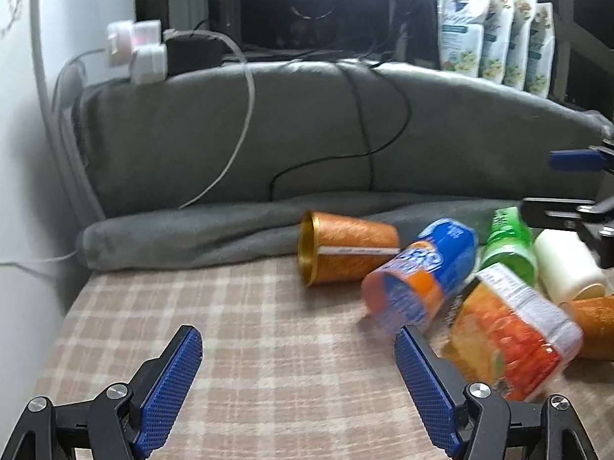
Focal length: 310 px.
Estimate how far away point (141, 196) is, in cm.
32.8
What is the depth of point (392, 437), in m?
0.17
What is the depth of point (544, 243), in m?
0.27
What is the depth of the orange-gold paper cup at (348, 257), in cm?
27.6
